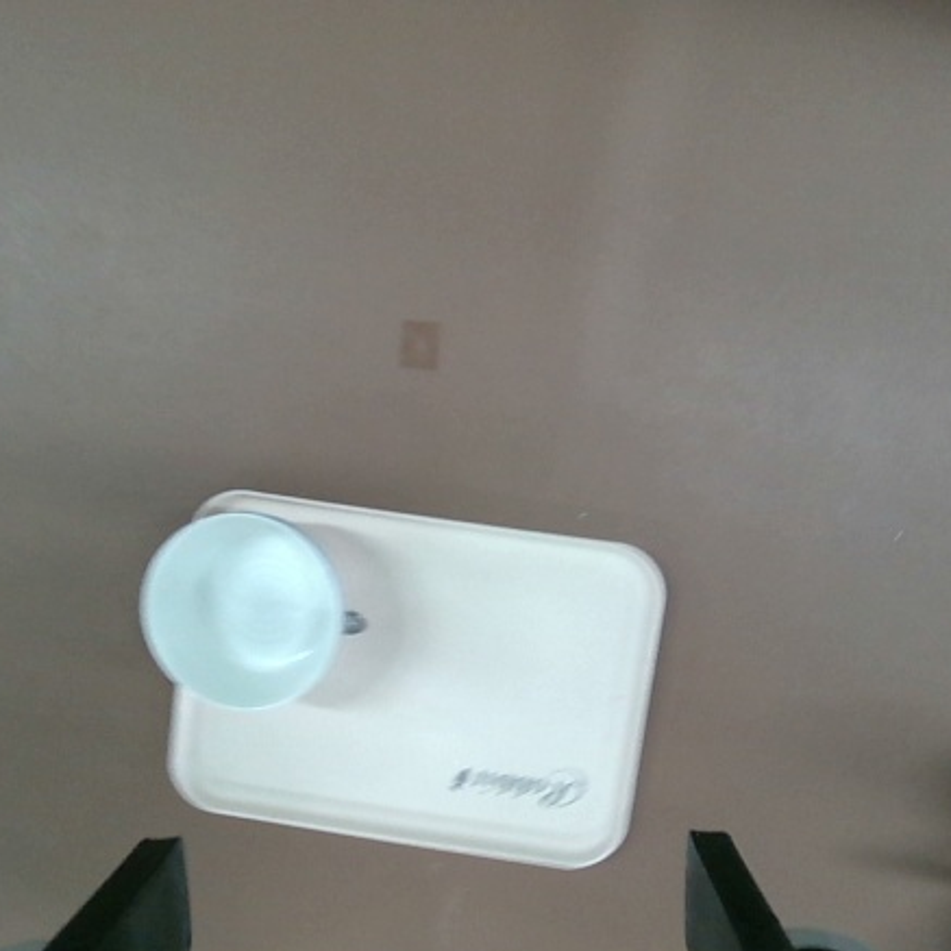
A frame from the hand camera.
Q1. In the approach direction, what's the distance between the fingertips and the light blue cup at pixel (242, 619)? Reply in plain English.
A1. Only counting the approach direction, the light blue cup at pixel (242, 619) is forward of the fingertip plane by 37.1 centimetres.

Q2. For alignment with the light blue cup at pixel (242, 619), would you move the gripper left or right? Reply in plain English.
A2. Measured against the claw, the light blue cup at pixel (242, 619) lies left.

